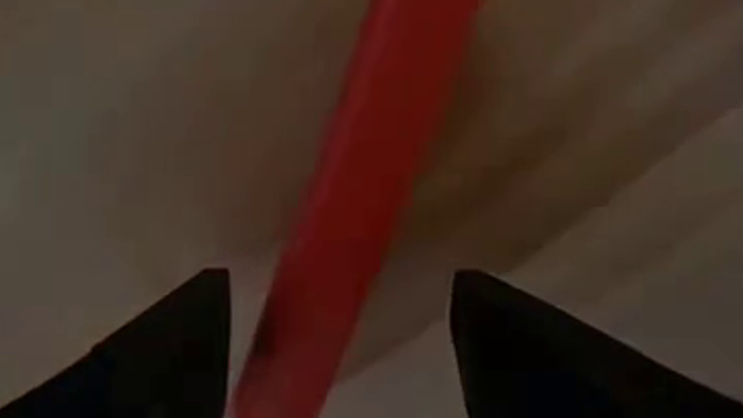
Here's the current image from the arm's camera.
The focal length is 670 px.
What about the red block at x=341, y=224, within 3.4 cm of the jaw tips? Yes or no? yes
